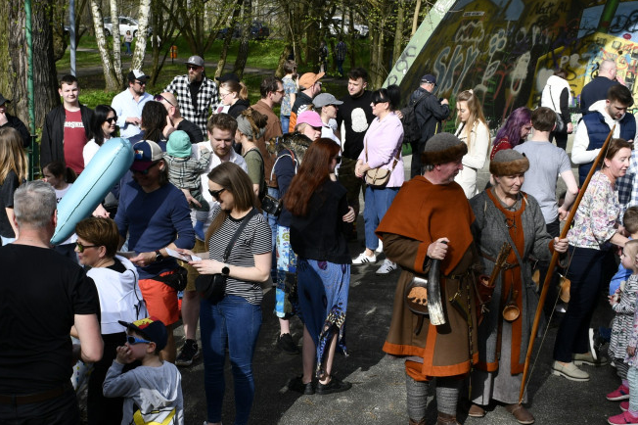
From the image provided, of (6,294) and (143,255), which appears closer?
(6,294)

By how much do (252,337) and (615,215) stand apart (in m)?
2.99

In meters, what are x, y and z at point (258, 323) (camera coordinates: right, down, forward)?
(-0.37, 0.68, 5.16)

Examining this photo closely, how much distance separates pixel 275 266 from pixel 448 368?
207 cm

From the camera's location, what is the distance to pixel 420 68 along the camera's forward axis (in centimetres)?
1370

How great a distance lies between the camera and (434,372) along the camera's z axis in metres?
5.10

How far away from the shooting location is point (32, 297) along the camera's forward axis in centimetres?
346

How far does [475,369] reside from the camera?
566cm

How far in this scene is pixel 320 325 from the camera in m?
5.95

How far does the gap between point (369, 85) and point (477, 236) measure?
784 inches

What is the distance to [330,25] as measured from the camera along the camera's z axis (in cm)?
2921

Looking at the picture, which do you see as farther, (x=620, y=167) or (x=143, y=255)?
(x=620, y=167)

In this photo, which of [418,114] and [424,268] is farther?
[418,114]

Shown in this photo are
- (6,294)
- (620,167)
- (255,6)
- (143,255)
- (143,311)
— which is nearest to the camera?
(6,294)

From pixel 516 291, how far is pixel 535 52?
12.2m

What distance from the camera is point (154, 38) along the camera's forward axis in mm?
31191

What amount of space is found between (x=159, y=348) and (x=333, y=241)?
2.01 m

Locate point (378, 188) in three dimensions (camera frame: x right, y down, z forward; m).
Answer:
(0.61, -0.25, 8.81)

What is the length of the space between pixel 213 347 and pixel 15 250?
1.89 m

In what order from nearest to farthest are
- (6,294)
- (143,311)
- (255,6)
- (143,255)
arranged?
(6,294)
(143,311)
(143,255)
(255,6)

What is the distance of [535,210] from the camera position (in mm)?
5539

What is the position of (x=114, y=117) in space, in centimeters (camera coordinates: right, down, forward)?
(-196, -92, 810)

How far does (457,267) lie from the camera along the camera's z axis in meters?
5.08
